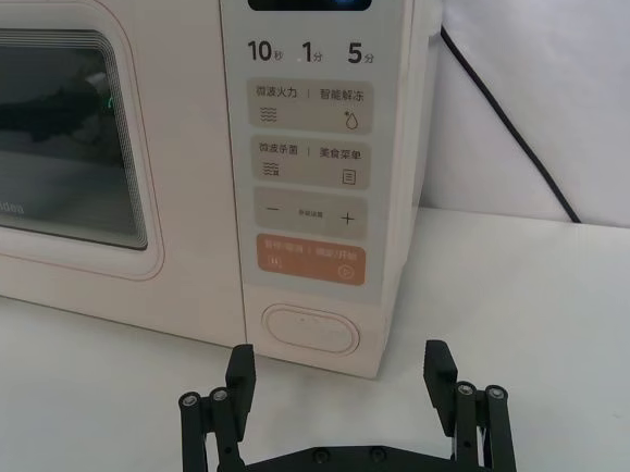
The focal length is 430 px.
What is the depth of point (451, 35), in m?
0.43
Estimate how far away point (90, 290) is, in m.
0.29
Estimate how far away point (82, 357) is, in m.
0.28
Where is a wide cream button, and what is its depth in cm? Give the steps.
Location: (311, 330)
Opposite edges: (262, 319), (359, 338)
Span in the image = √((359 - 262)² + (338 - 319)²) = 99 px
Real span ≈ 5.8 cm
Distance = focal length × real span / span in the image = 430 × 5.8 / 99 = 25.2 cm
